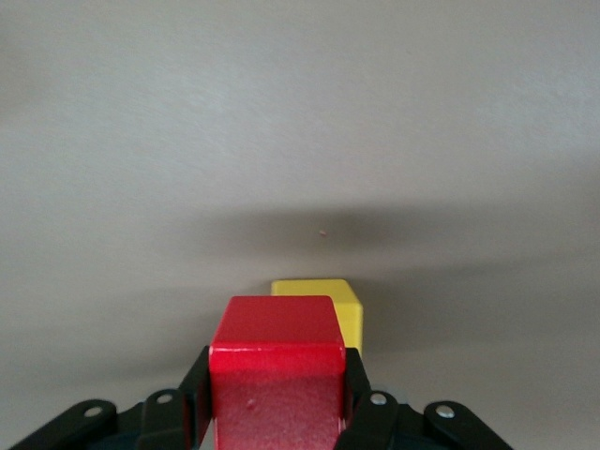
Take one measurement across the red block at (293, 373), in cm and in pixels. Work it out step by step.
Actual span ≈ 4.9 cm
Opposite edges: (210, 373), (343, 373)
Span in the image = 343 - 210 = 133 px
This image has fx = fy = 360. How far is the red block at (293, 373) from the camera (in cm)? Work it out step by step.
Depth = focal length · actual span / span in the image = 360 · 4.9 / 133 = 13.3 cm
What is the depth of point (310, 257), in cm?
24.5
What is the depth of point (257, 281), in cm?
24.6
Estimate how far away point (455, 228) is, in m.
0.25
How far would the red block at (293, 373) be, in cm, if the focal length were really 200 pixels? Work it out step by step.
Depth = focal length · actual span / span in the image = 200 · 4.9 / 133 = 7.4 cm
